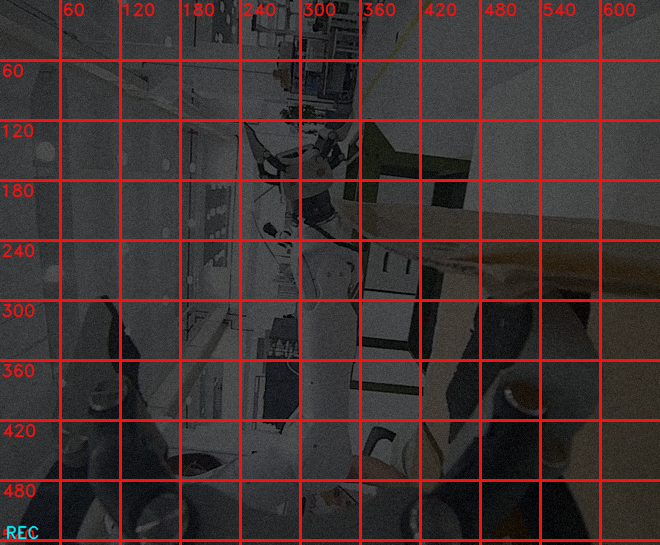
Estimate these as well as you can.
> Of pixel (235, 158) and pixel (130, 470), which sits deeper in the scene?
Pixel (235, 158)
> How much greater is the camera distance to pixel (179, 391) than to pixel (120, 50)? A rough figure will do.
4 ft
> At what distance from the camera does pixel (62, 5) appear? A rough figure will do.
13 ft
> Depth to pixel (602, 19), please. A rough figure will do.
4 ft
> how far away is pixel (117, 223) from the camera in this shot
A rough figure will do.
19 ft
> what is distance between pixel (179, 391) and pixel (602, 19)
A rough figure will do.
24 ft
